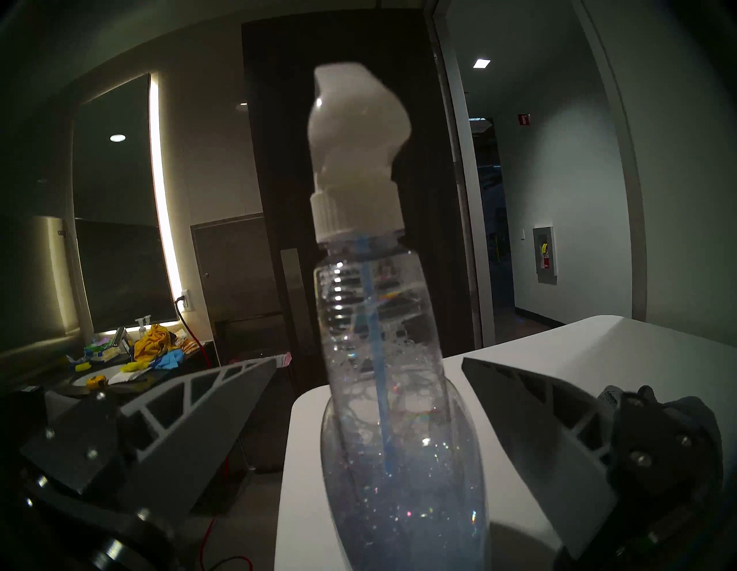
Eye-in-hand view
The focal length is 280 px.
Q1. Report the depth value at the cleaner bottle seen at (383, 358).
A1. approximately 0.072 meters

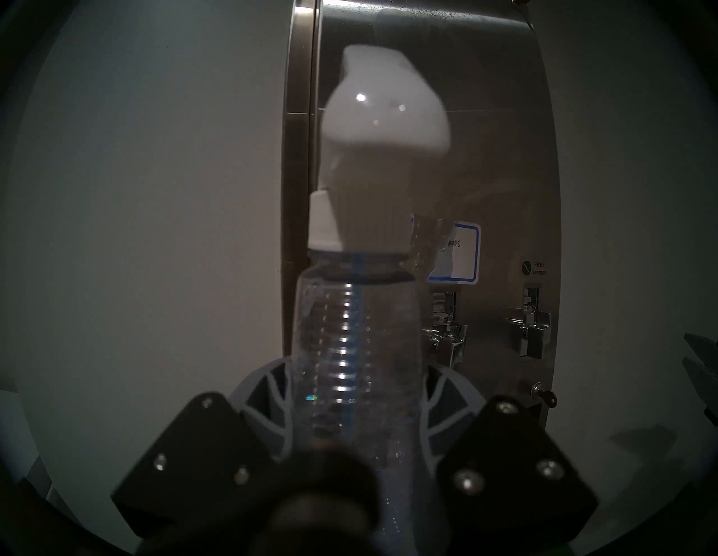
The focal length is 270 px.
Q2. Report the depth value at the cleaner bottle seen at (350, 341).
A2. approximately 0.077 meters

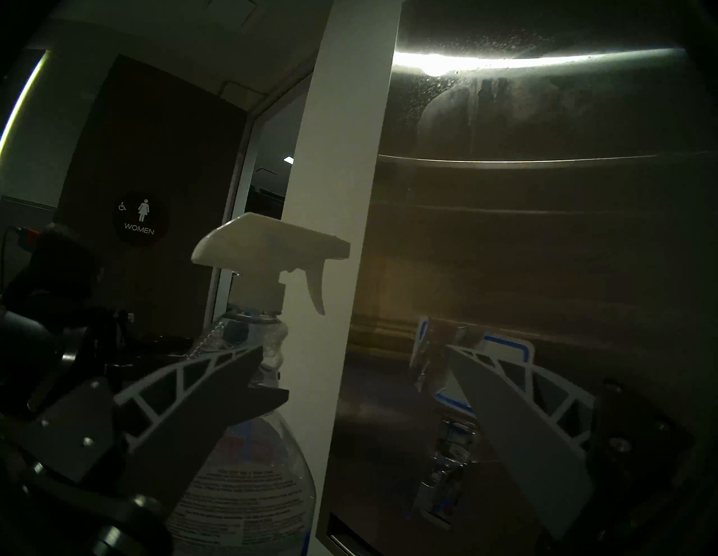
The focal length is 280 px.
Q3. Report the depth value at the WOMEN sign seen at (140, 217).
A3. approximately 1.347 meters

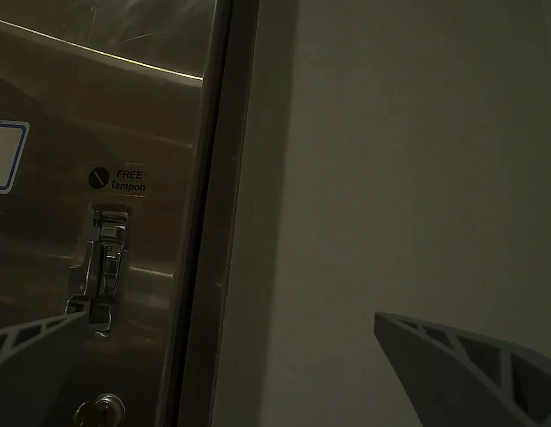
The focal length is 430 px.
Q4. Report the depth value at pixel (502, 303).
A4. approximately 0.292 meters

